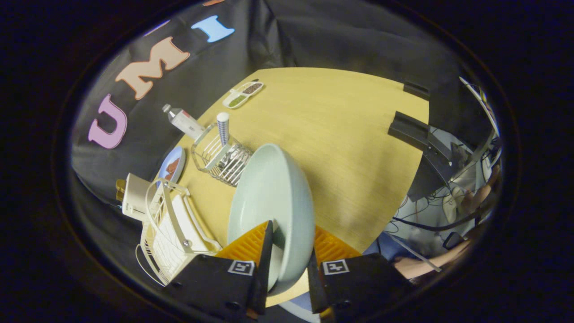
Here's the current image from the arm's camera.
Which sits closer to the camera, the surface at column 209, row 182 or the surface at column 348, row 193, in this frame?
I'd say the surface at column 348, row 193.
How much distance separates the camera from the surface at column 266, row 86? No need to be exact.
Looks like 43 centimeters.
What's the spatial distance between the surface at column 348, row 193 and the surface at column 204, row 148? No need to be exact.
I'd say 41 centimeters.
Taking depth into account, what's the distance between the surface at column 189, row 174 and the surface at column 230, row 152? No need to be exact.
Best guess: 26 centimeters.
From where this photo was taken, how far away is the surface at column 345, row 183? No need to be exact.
20 centimeters or so.
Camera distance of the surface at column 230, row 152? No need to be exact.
Roughly 21 centimeters from the viewpoint.
